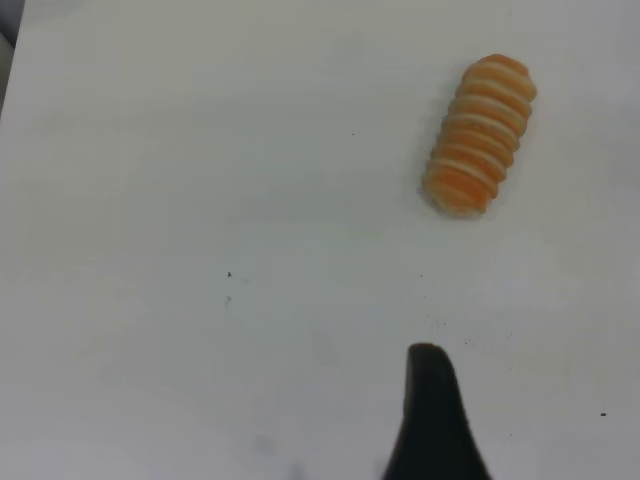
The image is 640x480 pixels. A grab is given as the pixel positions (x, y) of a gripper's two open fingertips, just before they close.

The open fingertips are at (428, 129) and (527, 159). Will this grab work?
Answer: Yes

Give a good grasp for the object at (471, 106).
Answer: [[430, 124], [529, 155]]

